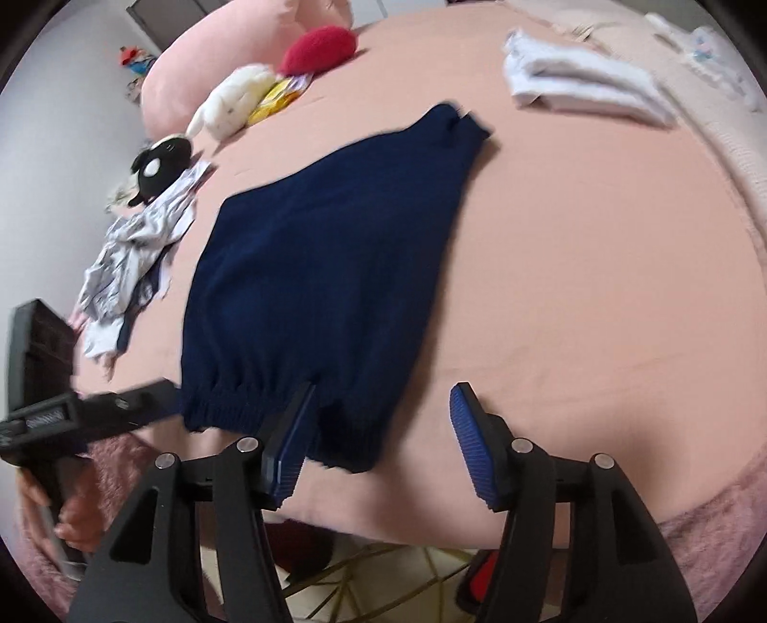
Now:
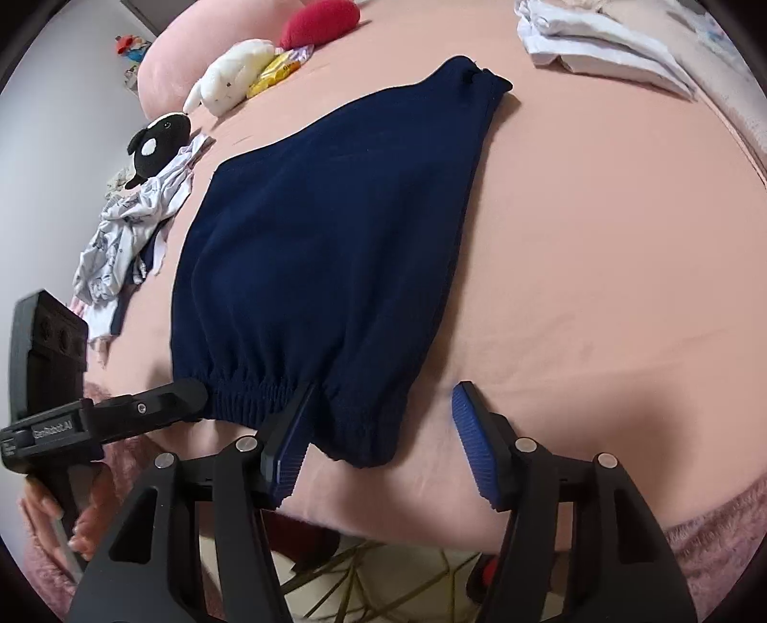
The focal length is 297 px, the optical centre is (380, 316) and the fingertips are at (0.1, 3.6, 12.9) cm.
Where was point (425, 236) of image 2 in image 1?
[410, 274]
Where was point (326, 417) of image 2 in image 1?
[324, 419]
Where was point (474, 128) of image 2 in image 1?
[455, 174]
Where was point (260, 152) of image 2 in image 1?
[260, 190]
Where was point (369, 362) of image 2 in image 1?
[362, 382]
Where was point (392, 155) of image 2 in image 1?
[382, 200]
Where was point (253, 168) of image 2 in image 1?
[258, 205]
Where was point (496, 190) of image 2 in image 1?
[475, 230]
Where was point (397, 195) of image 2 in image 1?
[386, 238]
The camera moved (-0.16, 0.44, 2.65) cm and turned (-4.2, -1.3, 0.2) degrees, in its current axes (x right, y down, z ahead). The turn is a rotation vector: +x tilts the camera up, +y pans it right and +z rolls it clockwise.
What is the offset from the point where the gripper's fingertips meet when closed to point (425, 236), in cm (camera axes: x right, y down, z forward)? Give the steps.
Same point in image 1: (410, 274)
Lens distortion: too large to triangulate
Estimated depth ≈ 13.5 cm
Right of the camera ≈ 2.1 cm
Down from the camera ≈ -3.8 cm
From the fingertips = (right, down, depth) - fingertips = (2.1, -3.8, 13.5) - (0.1, 3.6, 12.9) = (2.0, -7.4, 0.6) cm
Would closing now pinch that exact spot? no
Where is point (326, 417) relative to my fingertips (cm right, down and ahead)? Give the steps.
Same point in image 1: (324, 419)
Lens distortion: too large to triangulate
Estimated depth ≈ 11.9 cm
Right of the camera ≈ -2.3 cm
Down from the camera ≈ 4.3 cm
From the fingertips = (right, down, depth) - fingertips = (-2.3, 4.3, 11.9) - (0.1, 3.6, 12.9) = (-2.4, 0.7, -1.0) cm
Would closing now pinch that exact spot? maybe
